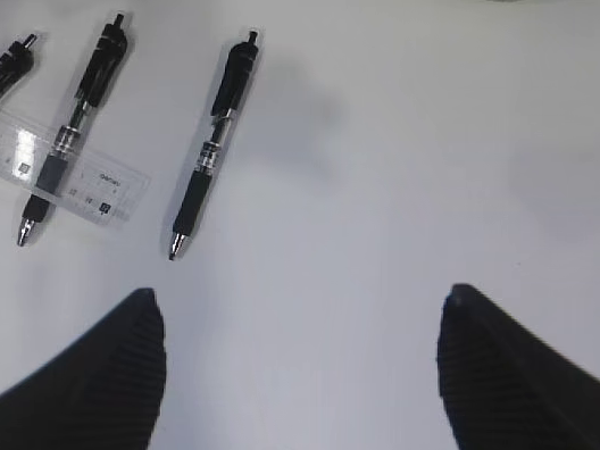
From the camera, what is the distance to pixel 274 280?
33.9 cm

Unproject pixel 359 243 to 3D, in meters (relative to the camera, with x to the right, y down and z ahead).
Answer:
(0.037, 0.011, 0.344)

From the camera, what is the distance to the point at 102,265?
330mm

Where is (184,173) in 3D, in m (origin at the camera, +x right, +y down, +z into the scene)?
(-0.070, -0.031, 0.337)

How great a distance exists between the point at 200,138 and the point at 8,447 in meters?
0.283

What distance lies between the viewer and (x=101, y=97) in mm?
332

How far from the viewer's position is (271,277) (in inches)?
13.35

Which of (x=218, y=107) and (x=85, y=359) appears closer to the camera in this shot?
(x=85, y=359)

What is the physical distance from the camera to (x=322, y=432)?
1.111ft

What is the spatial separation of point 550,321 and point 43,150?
12.70 inches

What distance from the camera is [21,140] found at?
0.324 m

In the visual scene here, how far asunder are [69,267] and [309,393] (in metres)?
0.158

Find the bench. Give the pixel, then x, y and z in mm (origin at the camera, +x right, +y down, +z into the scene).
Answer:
[415,184], at (73, -25, 349)

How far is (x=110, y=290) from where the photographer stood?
33.0 cm

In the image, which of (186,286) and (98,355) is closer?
(98,355)

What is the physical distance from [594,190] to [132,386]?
34.3 centimetres

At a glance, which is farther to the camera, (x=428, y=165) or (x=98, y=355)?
(x=428, y=165)

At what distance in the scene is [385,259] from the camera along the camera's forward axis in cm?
34.5
